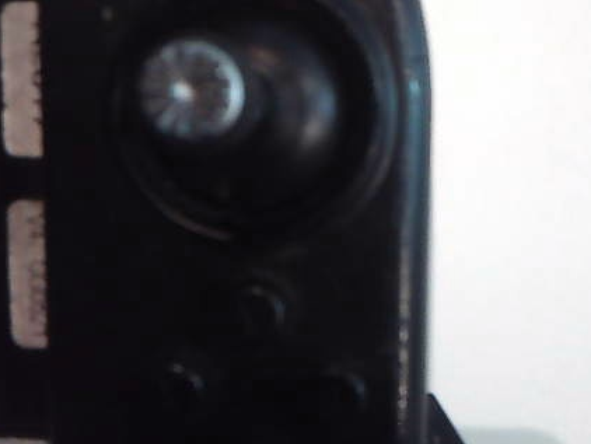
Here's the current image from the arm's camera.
pixel (462,226) vs pixel (263,18) farther: pixel (462,226)
pixel (555,371) depth: 11.7 cm
estimated depth of pixel (69,346): 8.9 cm
estimated depth of pixel (130,151): 8.1 cm
pixel (104,137) distance from viewpoint: 8.2 cm
depth at pixel (83,25): 8.1 cm
est. distance pixel (263,18) to pixel (83,25): 2.3 cm
